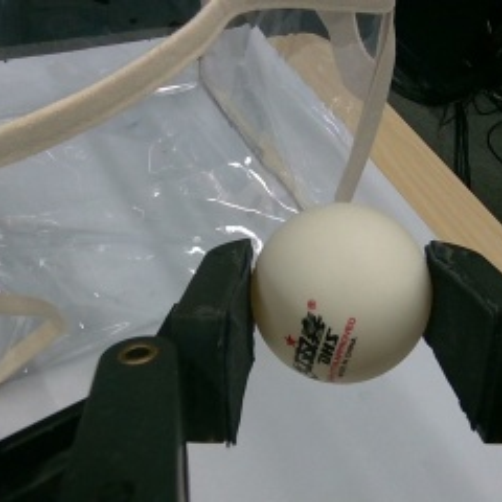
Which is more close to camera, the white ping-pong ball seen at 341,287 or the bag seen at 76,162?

The white ping-pong ball

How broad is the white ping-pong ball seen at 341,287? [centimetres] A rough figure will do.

Roughly 3 cm

